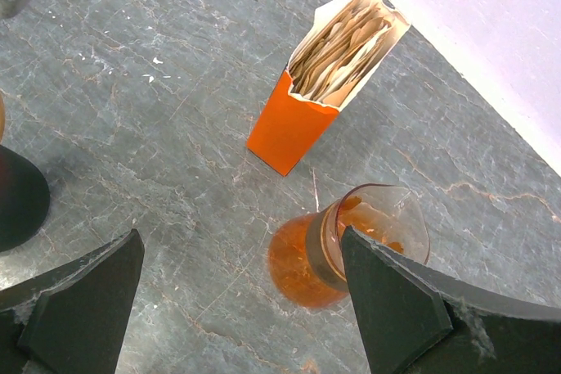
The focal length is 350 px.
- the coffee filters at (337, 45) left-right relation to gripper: right
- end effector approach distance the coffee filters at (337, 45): 197 millimeters
